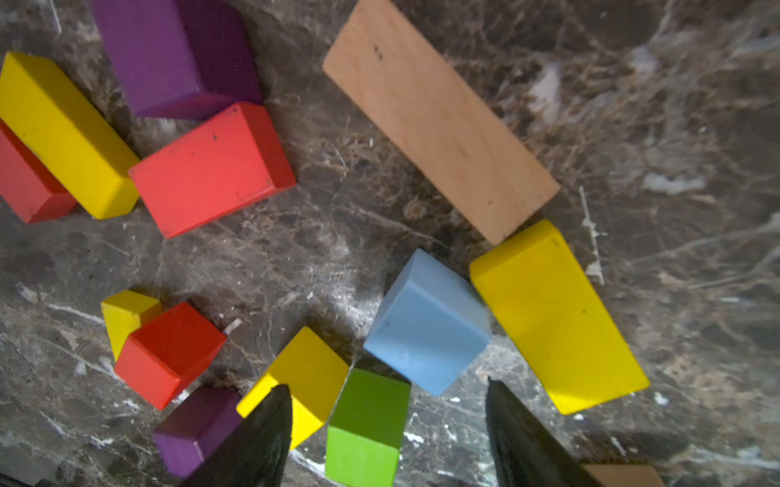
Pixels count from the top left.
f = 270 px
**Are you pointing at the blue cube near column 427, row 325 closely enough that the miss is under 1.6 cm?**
no

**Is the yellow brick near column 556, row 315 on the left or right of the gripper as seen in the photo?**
Right, I think.

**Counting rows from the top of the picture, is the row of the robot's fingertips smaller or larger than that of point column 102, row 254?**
The row number is larger for the robot's fingertips.

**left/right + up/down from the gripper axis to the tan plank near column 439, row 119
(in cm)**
To center the tan plank near column 439, row 119 on the tool axis, the gripper moves 1.4 cm right and 8.2 cm up.

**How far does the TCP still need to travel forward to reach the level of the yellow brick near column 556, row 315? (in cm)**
Roughly 0.7 cm ahead of the tips.

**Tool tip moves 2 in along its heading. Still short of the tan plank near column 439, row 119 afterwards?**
no

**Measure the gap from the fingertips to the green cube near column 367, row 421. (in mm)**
Estimated at 25 mm.

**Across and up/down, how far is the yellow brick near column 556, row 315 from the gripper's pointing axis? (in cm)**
Move the gripper 5.4 cm right and 2.8 cm up.

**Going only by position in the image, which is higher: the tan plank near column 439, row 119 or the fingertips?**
In the image, the tan plank near column 439, row 119 appears higher than the fingertips.

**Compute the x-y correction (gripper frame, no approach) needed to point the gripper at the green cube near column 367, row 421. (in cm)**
Aligning the claw with the green cube near column 367, row 421 in gripper coordinates takes 0.9 cm left and 2.3 cm down.

